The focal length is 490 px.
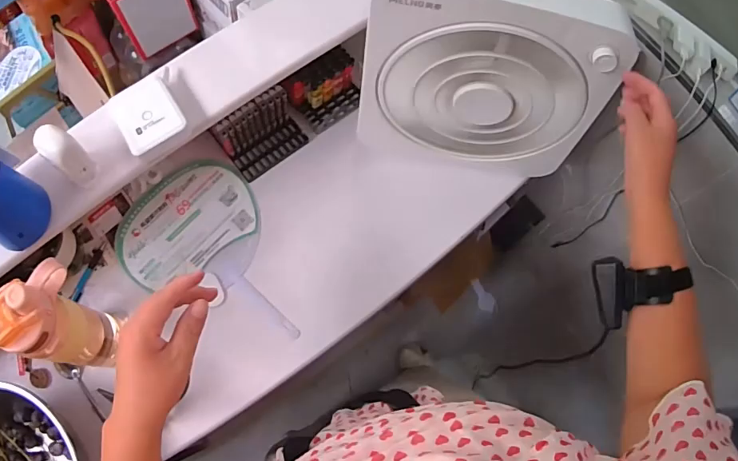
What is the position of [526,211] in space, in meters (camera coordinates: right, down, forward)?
(0.419, -0.043, 1.250)

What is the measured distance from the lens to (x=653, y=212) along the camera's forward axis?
1.408 feet

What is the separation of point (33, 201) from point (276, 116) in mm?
371

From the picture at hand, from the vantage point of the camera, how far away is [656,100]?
1.409ft

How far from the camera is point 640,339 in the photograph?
0.424 m

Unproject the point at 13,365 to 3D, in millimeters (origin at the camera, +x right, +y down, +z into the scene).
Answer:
(-519, 220, 573)

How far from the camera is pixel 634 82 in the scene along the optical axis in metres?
0.458

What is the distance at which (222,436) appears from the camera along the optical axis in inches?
45.25

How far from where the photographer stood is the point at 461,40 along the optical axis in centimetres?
52.7

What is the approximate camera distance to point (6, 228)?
16.62 inches

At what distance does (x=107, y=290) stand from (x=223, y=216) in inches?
8.05

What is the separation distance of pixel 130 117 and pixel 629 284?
1.885 ft

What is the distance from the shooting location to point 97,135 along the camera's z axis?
51.0 cm

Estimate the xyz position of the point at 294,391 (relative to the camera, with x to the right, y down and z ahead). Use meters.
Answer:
(-0.195, 0.452, 1.306)

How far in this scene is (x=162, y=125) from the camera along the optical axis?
1.680ft

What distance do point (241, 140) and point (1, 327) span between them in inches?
16.87
